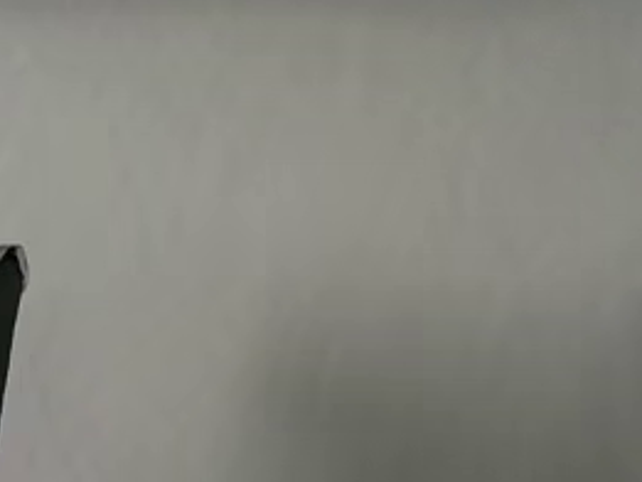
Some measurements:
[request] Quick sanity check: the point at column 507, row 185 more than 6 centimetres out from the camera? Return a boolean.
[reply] true
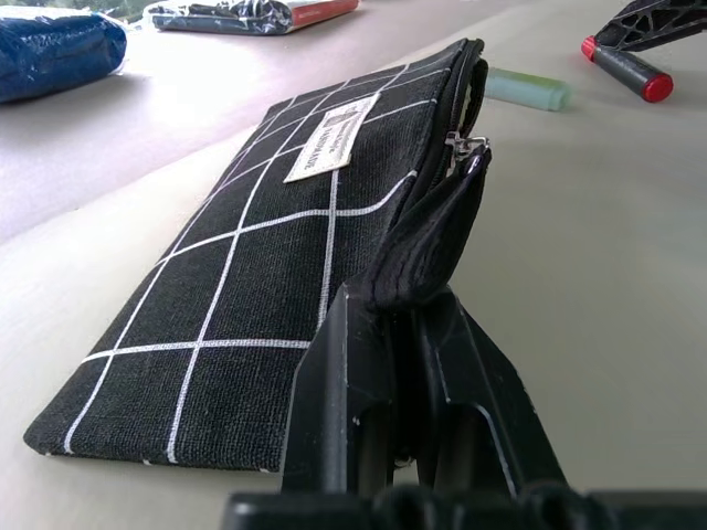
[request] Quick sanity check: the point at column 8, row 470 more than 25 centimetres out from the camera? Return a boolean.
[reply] false
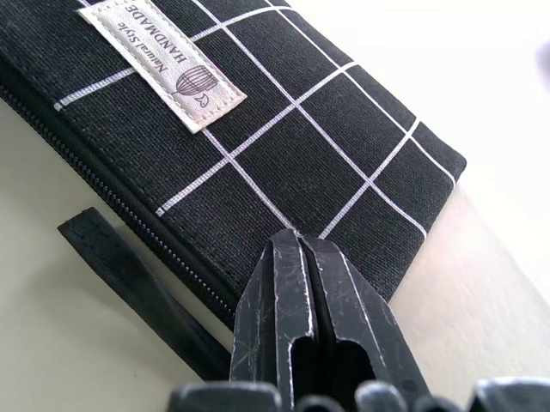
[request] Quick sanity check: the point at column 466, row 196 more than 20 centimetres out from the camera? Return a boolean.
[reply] false
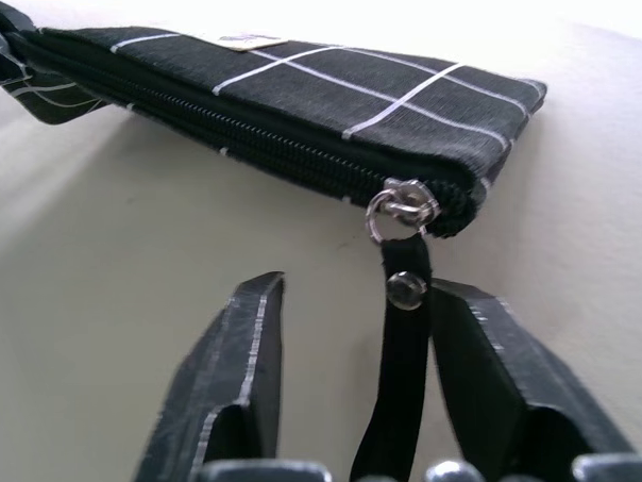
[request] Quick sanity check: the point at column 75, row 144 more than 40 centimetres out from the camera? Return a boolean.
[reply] false
